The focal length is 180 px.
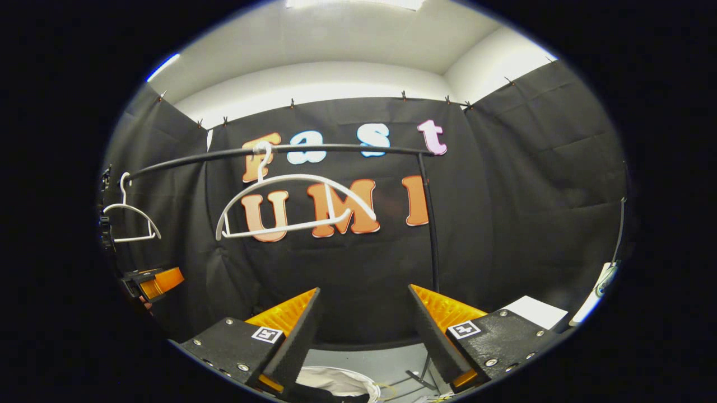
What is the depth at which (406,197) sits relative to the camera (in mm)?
1062

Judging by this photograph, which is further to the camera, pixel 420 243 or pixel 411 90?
pixel 411 90

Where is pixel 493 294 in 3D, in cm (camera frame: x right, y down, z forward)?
(105.9, 79.5, 94.3)

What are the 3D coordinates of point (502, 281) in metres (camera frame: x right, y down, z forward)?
(1.092, 0.657, 0.917)

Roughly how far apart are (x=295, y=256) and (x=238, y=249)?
480mm

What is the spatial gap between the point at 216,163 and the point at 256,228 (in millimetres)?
636

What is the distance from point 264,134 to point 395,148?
3.377 feet

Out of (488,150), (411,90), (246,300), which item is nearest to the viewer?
(246,300)

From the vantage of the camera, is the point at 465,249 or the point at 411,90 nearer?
the point at 465,249

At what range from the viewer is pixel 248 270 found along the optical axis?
3.357 ft

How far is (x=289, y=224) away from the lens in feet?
3.369

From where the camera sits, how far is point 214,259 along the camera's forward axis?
862mm

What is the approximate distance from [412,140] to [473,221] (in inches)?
29.37

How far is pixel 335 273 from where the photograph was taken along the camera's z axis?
0.980 m

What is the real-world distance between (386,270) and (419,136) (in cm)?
100.1

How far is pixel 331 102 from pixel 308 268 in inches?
50.95

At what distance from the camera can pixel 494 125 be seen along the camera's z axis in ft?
3.205

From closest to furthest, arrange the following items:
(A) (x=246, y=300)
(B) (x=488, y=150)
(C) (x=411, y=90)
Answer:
1. (A) (x=246, y=300)
2. (B) (x=488, y=150)
3. (C) (x=411, y=90)

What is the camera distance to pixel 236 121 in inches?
40.16

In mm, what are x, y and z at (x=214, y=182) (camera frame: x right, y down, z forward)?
(-1027, -191, 957)

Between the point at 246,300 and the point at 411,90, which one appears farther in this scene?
the point at 411,90

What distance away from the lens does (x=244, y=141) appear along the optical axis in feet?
3.313

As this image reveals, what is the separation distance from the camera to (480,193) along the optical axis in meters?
1.064
